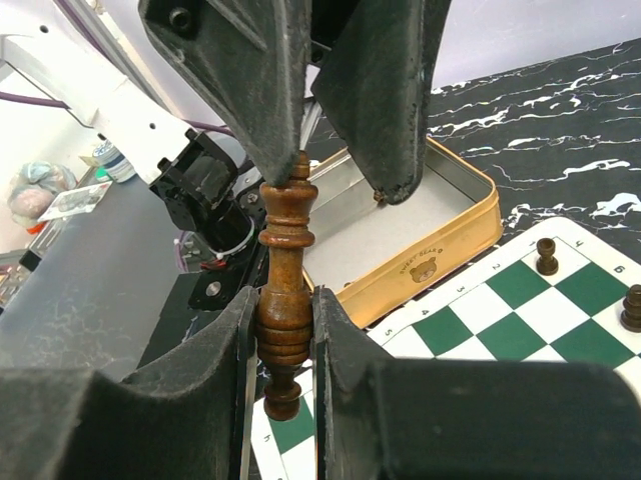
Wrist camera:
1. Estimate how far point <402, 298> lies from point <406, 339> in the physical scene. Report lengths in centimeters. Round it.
4 cm
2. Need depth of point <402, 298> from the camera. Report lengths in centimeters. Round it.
39 cm
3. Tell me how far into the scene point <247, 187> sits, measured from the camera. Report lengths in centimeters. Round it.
58 cm
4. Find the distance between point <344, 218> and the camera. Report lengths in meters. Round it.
0.50 m
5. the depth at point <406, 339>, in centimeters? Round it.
37 cm
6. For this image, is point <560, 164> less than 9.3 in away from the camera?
no
